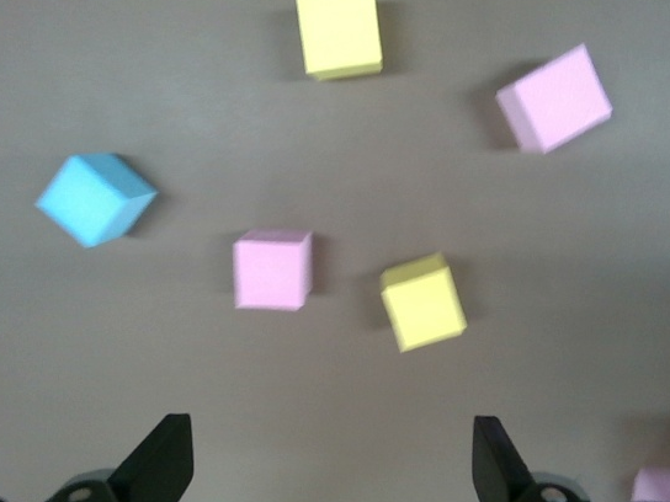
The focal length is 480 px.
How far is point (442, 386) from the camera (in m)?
0.526
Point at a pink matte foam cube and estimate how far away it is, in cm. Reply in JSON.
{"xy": [272, 260], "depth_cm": 43.4}
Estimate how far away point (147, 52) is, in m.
0.448
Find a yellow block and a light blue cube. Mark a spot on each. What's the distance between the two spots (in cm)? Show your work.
Yellow block: at (338, 16), depth ≈ 37.5 cm
Light blue cube: at (94, 196), depth ≈ 42.4 cm
Gap across the image ≈ 25.9 cm
Depth gap = 42.4 − 37.5 = 4.9 cm
Total distance = √(gap across the image² + depth gap²) = √(25.9² + 4.9²) = 26.4 cm
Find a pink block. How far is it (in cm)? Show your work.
Location: (557, 102)
Edges: (537, 69), (574, 136)
Size in the image = √((574 − 537)² + (136 − 69)²) = 77 px
Real size ≈ 6.3 cm
Depth = focal length × real size / size in the image = 480 × 6.3 / 77 = 39.3 cm
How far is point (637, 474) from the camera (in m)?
0.544
